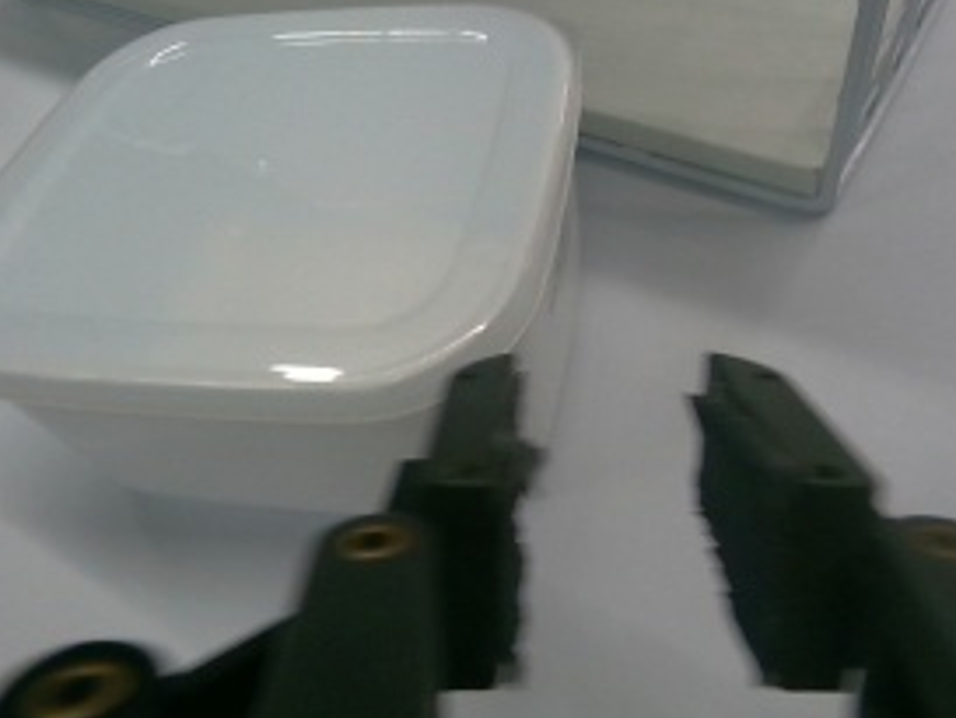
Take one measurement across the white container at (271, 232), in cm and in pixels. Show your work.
Actual size ~ 12.1 cm
Edge pixels: (248, 19), (248, 502)
Size in pixels = 502 - 19 = 483 px
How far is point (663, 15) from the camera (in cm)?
25.3
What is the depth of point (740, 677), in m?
0.150
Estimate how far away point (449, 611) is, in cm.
7.8
